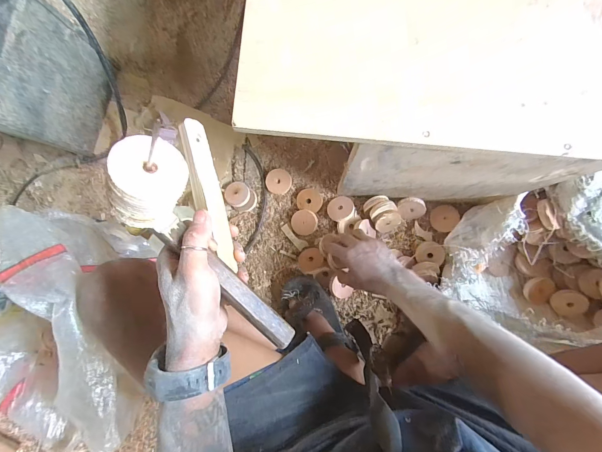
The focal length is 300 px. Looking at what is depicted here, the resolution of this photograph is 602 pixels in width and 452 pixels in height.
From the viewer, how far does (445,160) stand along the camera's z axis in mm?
349

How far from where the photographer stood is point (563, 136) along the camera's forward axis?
299mm

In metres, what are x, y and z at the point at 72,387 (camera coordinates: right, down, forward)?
(-0.302, 0.213, 0.397)

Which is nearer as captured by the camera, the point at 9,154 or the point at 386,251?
the point at 386,251

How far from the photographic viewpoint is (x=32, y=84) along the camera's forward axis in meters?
0.53

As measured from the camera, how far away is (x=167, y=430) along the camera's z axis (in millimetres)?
242

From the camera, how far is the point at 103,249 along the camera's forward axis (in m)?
0.50

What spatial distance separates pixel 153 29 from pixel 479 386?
94.0 centimetres

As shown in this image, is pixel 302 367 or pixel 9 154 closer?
pixel 302 367

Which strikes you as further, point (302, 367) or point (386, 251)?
point (386, 251)

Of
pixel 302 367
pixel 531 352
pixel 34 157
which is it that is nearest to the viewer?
pixel 531 352

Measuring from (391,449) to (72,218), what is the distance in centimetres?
57.9

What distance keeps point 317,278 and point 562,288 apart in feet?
1.49

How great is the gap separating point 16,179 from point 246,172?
1.914ft

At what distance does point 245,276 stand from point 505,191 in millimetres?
409

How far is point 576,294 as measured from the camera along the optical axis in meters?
0.54

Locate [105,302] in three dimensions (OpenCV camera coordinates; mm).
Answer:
(-238, 94, 365)

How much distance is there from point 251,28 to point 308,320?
1.528 feet

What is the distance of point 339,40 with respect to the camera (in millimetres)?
316

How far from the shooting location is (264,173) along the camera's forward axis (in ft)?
2.10

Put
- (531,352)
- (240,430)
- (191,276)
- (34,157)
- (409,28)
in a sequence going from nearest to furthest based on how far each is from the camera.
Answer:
(191,276), (531,352), (409,28), (240,430), (34,157)

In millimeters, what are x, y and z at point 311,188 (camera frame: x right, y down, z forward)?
(21, -76, 614)

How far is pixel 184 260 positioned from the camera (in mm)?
247
